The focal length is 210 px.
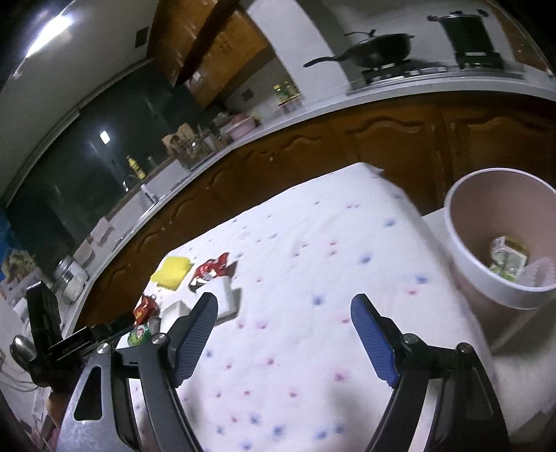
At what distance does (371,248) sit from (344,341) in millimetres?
119

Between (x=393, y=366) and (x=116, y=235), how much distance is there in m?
2.061

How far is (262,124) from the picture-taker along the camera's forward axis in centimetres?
167.0

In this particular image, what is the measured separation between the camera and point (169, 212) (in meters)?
1.300

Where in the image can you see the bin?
(500, 243)

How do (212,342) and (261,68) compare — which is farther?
(261,68)

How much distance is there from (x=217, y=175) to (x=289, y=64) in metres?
0.909

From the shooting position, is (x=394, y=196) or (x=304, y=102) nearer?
(x=394, y=196)

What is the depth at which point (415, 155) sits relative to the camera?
1.971 feet

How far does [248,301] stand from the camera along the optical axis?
0.953 ft

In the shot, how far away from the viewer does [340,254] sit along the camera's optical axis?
0.268 metres

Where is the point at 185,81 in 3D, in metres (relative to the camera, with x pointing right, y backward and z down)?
(-0.968, -1.543, -1.574)

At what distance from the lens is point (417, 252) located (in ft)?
0.666

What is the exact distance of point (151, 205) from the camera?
1.596 metres

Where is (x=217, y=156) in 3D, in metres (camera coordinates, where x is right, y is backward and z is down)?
(-0.467, -1.413, -0.588)

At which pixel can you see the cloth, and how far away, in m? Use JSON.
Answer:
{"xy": [312, 278], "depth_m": 0.263}

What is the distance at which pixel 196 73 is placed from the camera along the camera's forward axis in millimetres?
1375

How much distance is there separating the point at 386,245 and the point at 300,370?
0.554 ft

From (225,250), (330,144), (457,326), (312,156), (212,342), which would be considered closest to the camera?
(457,326)
